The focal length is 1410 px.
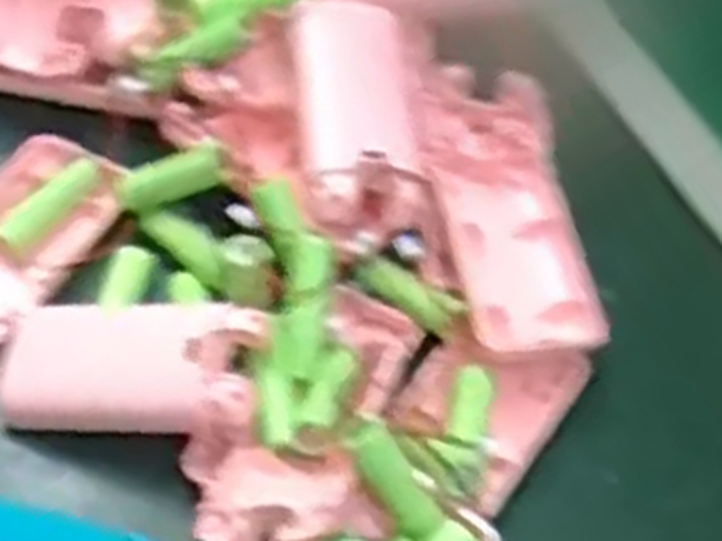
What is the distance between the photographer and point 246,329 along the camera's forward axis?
461 mm

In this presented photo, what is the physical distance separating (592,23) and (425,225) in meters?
0.14

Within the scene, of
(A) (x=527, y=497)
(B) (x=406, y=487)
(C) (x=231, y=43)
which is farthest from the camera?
(C) (x=231, y=43)

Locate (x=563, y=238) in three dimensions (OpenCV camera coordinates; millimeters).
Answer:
(73, -12, 513)

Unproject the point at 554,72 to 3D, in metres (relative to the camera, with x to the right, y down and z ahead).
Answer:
(0.076, -0.078, 0.558)

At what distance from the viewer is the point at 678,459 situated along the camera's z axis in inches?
19.42

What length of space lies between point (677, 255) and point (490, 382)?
10.3 cm

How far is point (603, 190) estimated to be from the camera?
54.5 cm

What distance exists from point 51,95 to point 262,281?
0.14 metres

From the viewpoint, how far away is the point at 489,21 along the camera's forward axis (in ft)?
1.83

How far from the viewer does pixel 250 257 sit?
0.48 meters

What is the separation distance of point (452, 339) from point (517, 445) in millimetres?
43

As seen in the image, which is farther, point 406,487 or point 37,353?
point 37,353

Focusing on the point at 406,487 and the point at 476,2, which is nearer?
the point at 406,487

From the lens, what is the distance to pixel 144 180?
0.52 m

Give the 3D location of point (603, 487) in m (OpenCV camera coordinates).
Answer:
(0.082, 0.073, 0.481)

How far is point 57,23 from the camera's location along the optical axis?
21.18 inches

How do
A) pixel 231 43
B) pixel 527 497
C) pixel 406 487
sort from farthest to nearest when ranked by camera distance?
pixel 231 43, pixel 527 497, pixel 406 487

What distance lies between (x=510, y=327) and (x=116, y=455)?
0.14m

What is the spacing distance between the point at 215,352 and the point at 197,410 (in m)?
0.02

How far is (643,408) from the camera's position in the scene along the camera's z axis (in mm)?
502

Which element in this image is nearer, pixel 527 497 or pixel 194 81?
pixel 527 497

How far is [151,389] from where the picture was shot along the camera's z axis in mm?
456
